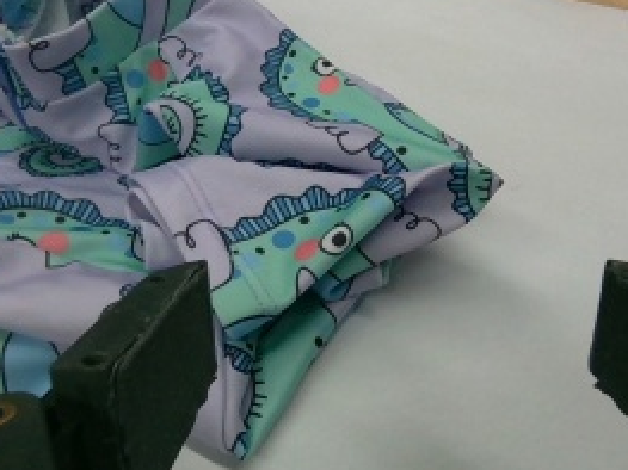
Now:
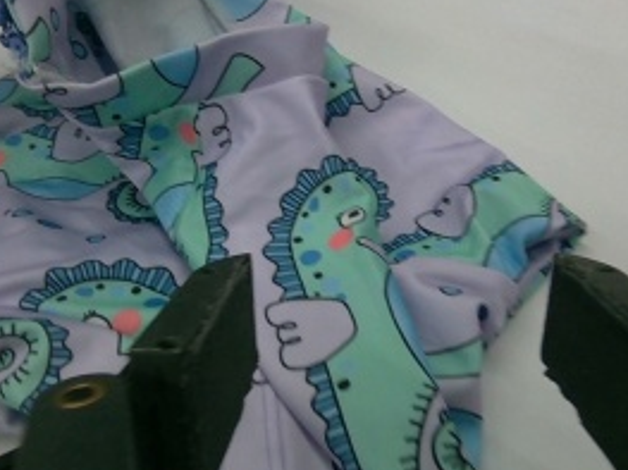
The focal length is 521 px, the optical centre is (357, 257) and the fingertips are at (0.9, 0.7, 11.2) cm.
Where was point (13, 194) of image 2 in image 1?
out of view
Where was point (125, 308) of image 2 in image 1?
[51, 232]
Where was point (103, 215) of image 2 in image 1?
[16, 170]
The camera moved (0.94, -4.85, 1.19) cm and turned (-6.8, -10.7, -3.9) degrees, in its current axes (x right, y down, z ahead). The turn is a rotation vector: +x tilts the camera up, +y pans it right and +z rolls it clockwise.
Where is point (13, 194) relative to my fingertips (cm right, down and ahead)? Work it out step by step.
Match in image 1: out of view, so can't triangulate
Depth by eye ≈ 20.7 cm
Right of the camera = (x - centre x) * depth / focal length = (13 - 357) * 20.7 / 521 = -13.7 cm
Down from the camera = (y - centre y) * depth / focal length = (194 - 257) * 20.7 / 521 = -2.5 cm
From the fingertips = (right, down, depth) - fingertips = (-13.7, -2.5, 20.7) - (0.9, 0.7, 11.2) = (-14.6, -3.2, 9.5) cm
Between the fingers? no
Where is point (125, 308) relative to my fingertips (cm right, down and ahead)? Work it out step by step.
Match in image 1: (51, 232)
Lens distortion: small
With the camera's turn undone = (51, 232) rotated by (6.8, 10.7, 3.9) degrees = (171, 158)
Parallax in y = 158 - 308 = -150 px
Pixels from centre = 158 - 257 = -99 px
Depth = (focal length * move down - pixels from centre * move ahead) / parallax = (521 * (-4.85) - (-99) * 1.19) / (-150) = (-2526.85 - (-117.81)) / (-150) = -2409.04 / (-150) = 16.1 cm
Right of the camera = (x - centre x) * depth / focal length = (125 - 357) * 16.1 / 521 = -7.2 cm
Down from the camera = (y - centre y) * depth / focal length = (308 - 257) * 16.1 / 521 = 1.6 cm
From the fingertips = (right, down, depth) - fingertips = (-7.2, 1.6, 16.1) - (0.9, 0.7, 11.2) = (-8.1, 0.9, 4.9) cm
Between the fingers? no
